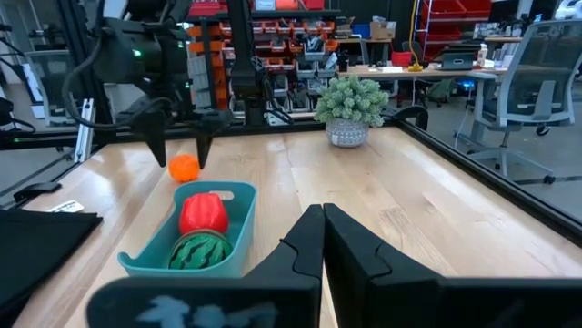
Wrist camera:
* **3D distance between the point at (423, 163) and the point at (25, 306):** 0.58 meters
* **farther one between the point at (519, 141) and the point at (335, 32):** the point at (519, 141)
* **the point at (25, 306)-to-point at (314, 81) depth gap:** 1.88 meters
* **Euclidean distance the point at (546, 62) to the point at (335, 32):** 1.37 meters
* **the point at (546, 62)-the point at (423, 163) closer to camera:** the point at (423, 163)
